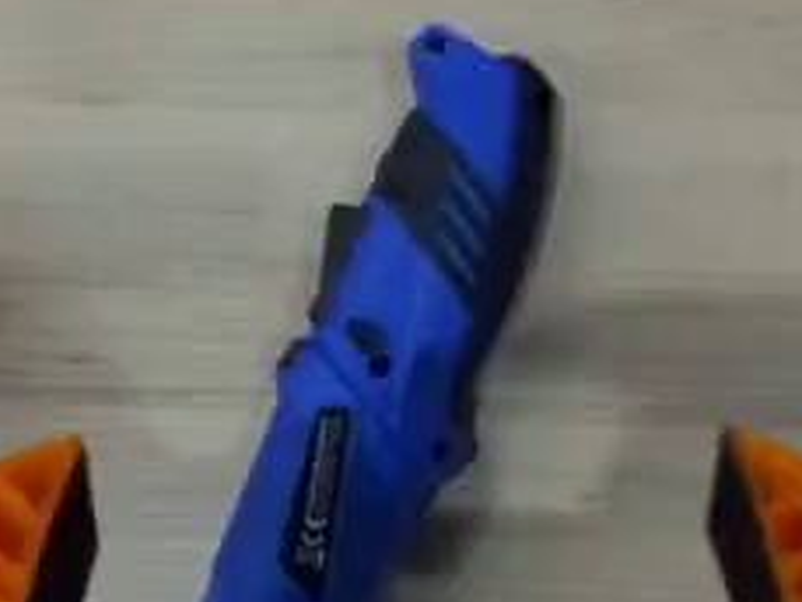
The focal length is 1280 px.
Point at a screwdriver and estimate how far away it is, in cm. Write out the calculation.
Location: (369, 421)
Endpoints: (275, 403), (468, 468)
Apparent size = √((468 - 275)² + (468 - 403)²) = 204 px
Real size ≈ 5.6 cm
Distance = focal length · real size / apparent size = 1280 · 5.6 / 204 = 35.1 cm
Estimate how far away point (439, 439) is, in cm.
34.3
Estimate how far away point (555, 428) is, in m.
0.373
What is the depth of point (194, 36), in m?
0.383
